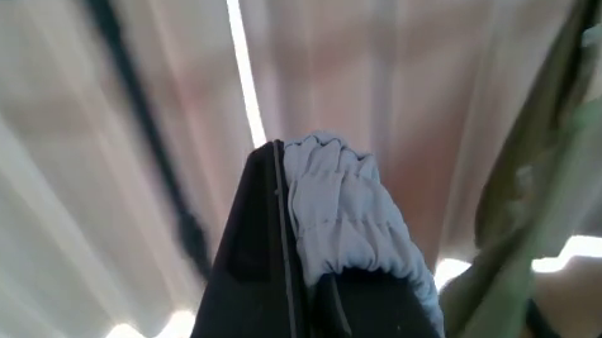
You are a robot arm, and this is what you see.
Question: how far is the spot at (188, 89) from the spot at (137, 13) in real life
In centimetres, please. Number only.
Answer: 14.0

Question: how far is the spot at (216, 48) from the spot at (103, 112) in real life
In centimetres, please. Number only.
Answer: 20.2

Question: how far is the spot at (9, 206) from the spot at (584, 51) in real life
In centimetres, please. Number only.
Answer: 90.8

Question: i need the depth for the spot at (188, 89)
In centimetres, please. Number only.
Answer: 66.0

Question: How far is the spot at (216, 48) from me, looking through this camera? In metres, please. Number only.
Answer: 0.602

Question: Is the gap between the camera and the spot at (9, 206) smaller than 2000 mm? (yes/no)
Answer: yes

